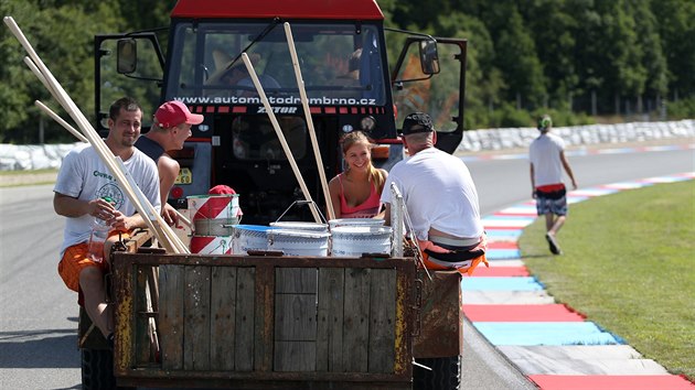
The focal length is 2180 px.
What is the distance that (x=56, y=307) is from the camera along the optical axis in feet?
62.9

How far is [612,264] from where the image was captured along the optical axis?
25707mm

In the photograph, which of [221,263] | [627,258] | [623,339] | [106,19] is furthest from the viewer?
[106,19]

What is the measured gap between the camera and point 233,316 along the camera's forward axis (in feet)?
34.4

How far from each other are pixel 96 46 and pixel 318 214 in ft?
14.5

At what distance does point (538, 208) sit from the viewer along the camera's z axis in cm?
2767

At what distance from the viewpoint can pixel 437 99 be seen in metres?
19.8

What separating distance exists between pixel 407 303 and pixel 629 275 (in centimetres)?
1365

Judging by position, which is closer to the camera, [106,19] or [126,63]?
[126,63]

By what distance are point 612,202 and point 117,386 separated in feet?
101

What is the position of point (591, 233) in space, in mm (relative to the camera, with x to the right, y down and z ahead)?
(3632, 566, 32448)

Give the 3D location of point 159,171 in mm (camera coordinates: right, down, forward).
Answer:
(-1148, -145, 13330)

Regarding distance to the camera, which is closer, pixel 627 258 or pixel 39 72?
pixel 39 72

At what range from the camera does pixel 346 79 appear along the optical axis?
58.6ft

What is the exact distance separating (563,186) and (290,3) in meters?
10.5

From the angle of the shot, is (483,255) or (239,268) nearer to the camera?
(239,268)

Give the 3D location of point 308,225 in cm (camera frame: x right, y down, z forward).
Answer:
(-20, 16, 1139)

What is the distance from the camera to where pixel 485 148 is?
6728cm

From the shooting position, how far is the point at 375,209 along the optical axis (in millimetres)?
14383

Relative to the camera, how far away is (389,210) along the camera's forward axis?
1220 centimetres

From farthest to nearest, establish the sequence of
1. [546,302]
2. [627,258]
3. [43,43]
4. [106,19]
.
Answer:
[106,19] > [43,43] > [627,258] > [546,302]

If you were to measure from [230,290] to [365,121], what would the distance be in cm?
693

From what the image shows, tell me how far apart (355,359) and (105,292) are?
1662 mm
